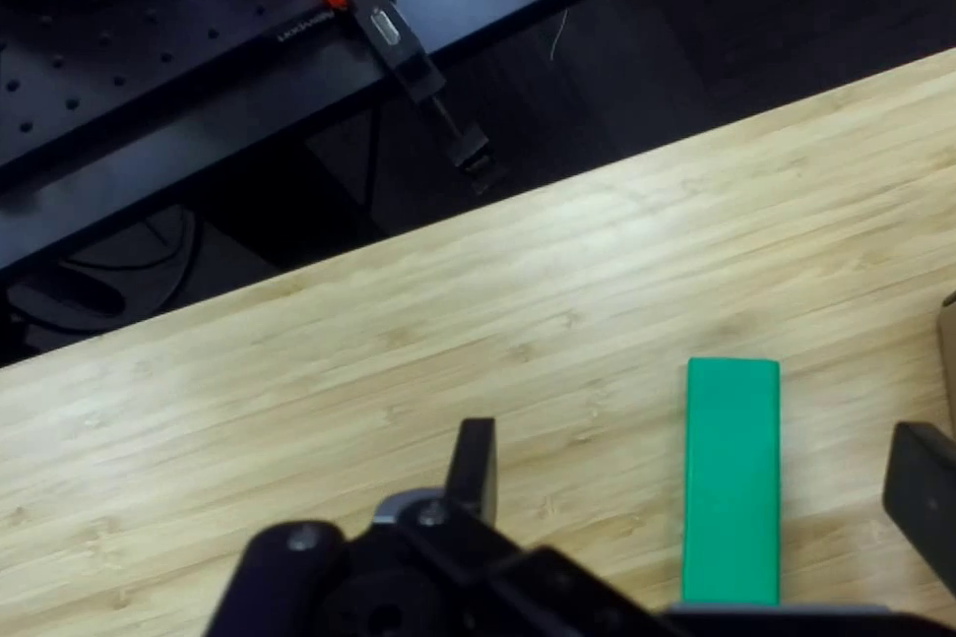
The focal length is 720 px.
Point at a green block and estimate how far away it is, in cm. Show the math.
Pixel: (731, 572)
Opposite edges: (685, 479), (778, 482)
Apparent size = sqrt((778 - 685)^2 + (482 - 479)^2) = 93 px
Physical size: about 2.9 cm
Distance from the camera = focal length * physical size / apparent size = 720 * 2.9 / 93 = 22.5 cm
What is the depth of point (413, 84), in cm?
31.8
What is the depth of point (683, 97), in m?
1.14
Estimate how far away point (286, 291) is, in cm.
27.7
